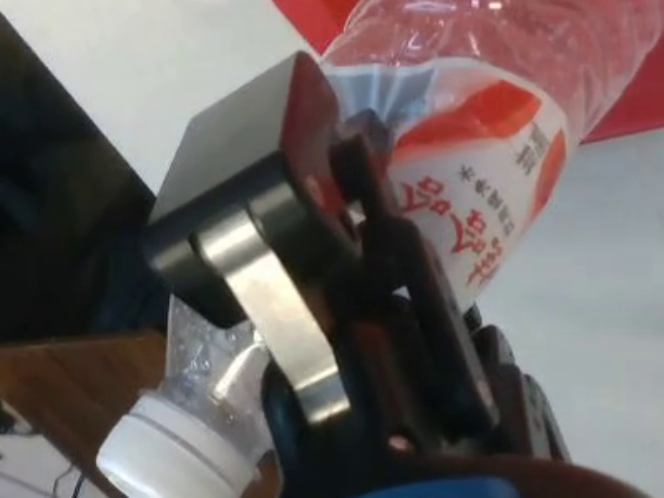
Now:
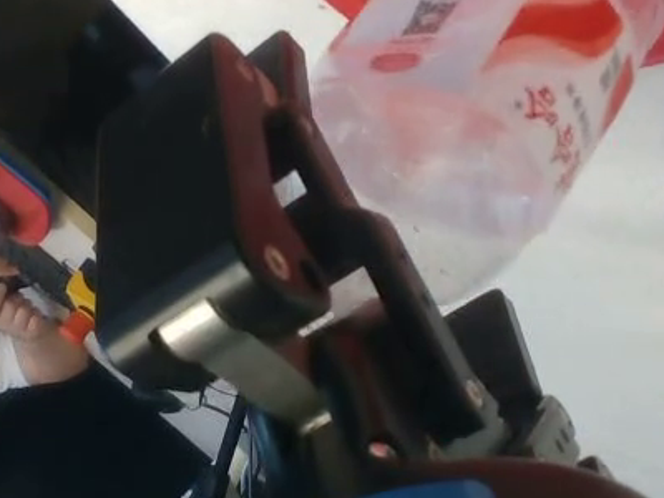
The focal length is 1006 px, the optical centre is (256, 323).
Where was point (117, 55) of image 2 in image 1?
out of view
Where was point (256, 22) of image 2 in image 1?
[214, 90]
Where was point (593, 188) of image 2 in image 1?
[568, 267]
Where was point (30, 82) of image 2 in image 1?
out of view
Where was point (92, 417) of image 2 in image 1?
out of view
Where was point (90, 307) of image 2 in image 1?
out of view
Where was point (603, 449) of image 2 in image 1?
out of view
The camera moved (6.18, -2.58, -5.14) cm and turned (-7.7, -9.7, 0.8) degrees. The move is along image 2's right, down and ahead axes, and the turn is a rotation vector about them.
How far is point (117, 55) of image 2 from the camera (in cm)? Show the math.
Same point in image 1: out of view, so can't triangulate
Depth ≈ 176.6 cm
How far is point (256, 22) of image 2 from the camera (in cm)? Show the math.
Same point in image 1: (214, 90)
Lens distortion: small
Corrected for the turn = (214, 90) rotated by (7.7, 9.7, -0.8) degrees = (383, -61)
Parallax in x = 383 - 256 = 127 px
Pixels from centre = 383 - 256 = 127 px
Depth = (focal length × move right - pixels from centre × move ahead) / parallax = (1006 × 6.18 - 127 × (-5.14)) / 127 = (6217.08 - (-652.78)) / 127 = 6869.86 / 127 = 54.1 cm
